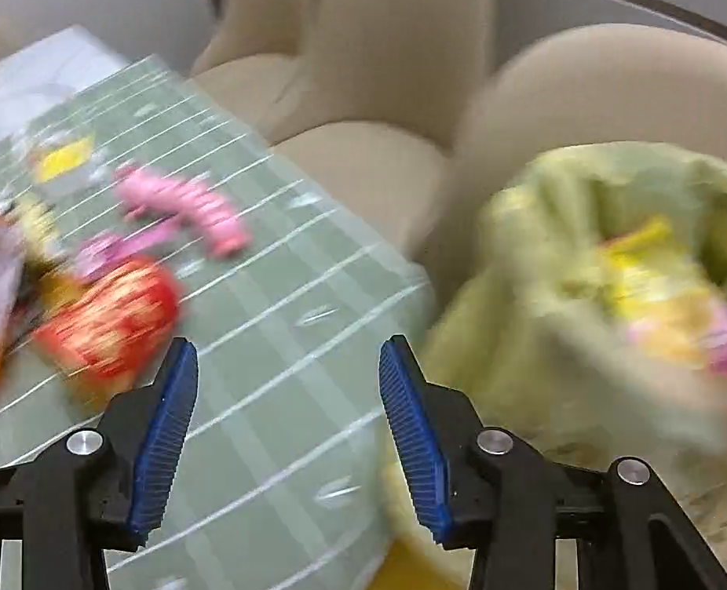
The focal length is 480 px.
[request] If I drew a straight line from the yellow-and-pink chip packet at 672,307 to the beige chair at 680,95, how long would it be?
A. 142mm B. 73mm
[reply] A.
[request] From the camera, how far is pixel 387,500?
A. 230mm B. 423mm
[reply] A.
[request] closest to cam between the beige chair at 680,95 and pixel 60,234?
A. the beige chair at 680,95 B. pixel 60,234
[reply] A.
